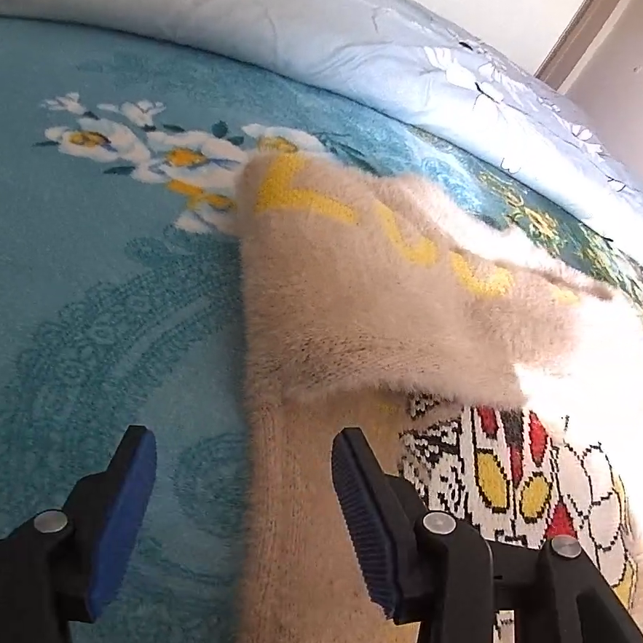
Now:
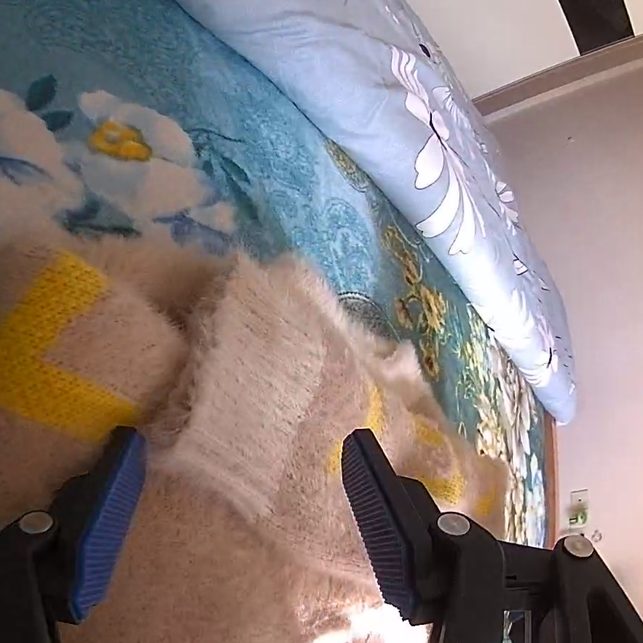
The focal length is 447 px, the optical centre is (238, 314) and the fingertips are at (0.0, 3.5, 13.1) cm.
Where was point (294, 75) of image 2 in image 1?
[362, 87]
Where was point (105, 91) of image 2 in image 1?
[255, 123]
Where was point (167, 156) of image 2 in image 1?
[307, 148]
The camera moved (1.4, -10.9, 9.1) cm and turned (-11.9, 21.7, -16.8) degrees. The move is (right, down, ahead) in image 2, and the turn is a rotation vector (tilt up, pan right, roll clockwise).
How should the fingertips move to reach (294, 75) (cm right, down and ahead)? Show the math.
Match in image 1: (362, 87)
Lens distortion: significant, but it mostly cancels in the depth
Without the rotation = (362, 87) rotated by (11.9, -21.7, 16.8) degrees = (274, 1)
Shift in y = 1 - 75 = -74 px
Pixels from centre = 1 - 314 = -313 px
Depth = (focal length × move down - pixels from centre × move ahead) / shift = (447 × (-10.9) - (-313) × 9.1) / (-74) = (-4872.3 - (-2848.3)) / (-74) = -2024 / (-74) = 27.4 cm
Right of the camera ≈ 3.9 cm
Down from the camera ≈ -16.5 cm
From the fingertips = (right, down, depth) - fingertips = (3.9, -16.5, 27.4) - (0.0, 3.5, 13.1) = (3.9, -20.0, 14.3) cm
Between the fingers? no
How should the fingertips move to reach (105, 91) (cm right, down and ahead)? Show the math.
Match in image 1: (255, 123)
Lens distortion: too large to triangulate
Estimated depth ≈ 18.2 cm
Right of the camera ≈ -6.1 cm
Down from the camera ≈ -10.4 cm
From the fingertips = (right, down, depth) - fingertips = (-6.1, -10.4, 18.2) - (0.0, 3.5, 13.1) = (-6.1, -13.9, 5.1) cm
Between the fingers? no
